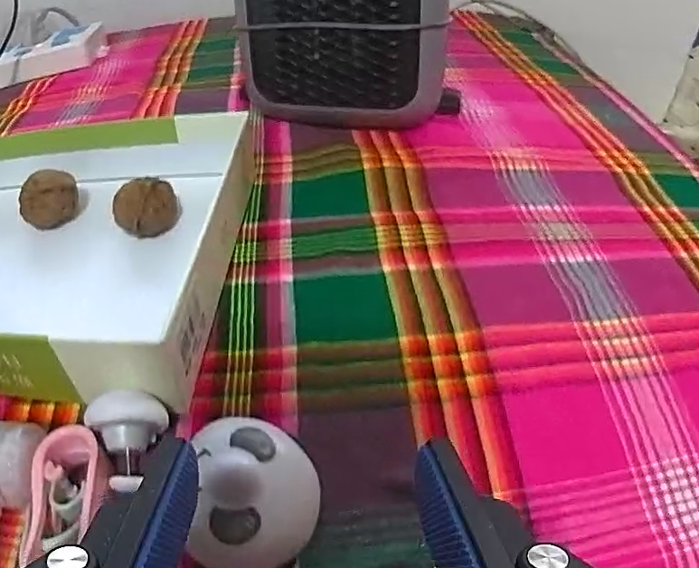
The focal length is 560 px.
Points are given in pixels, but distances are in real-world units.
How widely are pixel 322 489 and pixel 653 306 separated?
15.4 centimetres

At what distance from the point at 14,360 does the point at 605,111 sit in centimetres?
38.2

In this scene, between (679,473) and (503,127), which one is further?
(503,127)

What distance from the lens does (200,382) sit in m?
0.182

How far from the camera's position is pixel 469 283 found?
0.218 metres

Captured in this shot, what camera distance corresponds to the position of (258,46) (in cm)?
28.5

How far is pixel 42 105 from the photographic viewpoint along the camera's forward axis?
0.377m

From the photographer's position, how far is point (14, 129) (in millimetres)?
344

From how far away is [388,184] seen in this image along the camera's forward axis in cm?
26.9

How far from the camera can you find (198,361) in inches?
7.13

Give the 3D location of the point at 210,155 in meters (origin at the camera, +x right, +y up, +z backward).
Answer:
(-0.068, 0.064, -0.266)

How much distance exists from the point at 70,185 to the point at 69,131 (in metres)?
0.038

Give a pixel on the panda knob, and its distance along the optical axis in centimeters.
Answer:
[255,497], 13.2 centimeters

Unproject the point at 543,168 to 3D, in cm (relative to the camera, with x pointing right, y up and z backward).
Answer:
(10.6, 6.3, -28.7)

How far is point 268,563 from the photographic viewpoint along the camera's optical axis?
0.421 ft

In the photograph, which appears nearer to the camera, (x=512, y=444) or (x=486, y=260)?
(x=512, y=444)

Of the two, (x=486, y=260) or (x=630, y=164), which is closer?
(x=486, y=260)

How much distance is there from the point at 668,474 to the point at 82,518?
17.7cm
